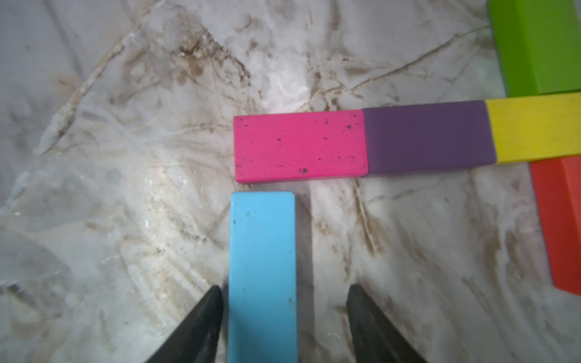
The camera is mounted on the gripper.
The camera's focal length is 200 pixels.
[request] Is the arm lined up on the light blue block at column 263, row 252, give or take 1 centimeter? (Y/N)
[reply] N.
